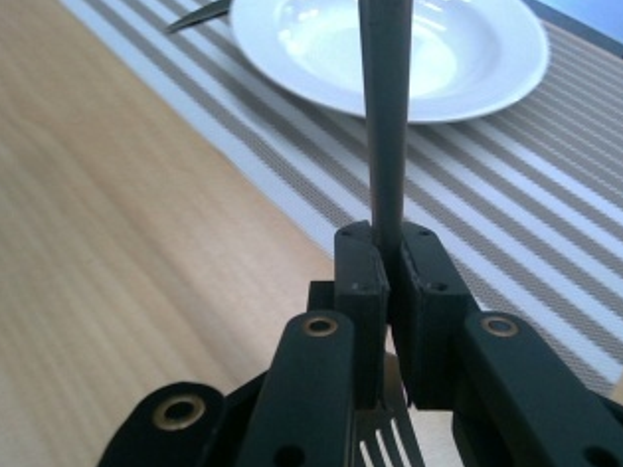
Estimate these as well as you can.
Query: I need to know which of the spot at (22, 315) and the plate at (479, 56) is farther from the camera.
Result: The plate at (479, 56)
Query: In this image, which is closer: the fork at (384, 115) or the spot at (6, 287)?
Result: The fork at (384, 115)
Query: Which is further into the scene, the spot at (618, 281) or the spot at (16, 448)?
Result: The spot at (618, 281)
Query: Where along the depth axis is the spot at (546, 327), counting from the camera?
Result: 19.6 cm
